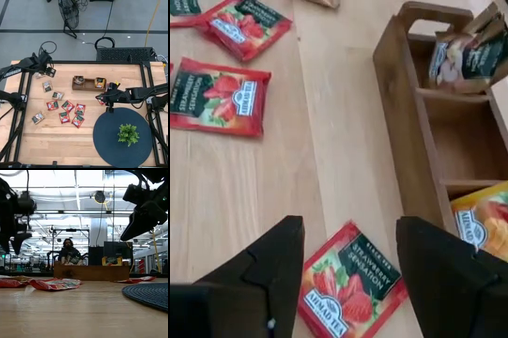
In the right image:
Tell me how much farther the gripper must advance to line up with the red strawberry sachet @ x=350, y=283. ~67 millimeters
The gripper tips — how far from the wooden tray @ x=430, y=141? ~133 millimeters
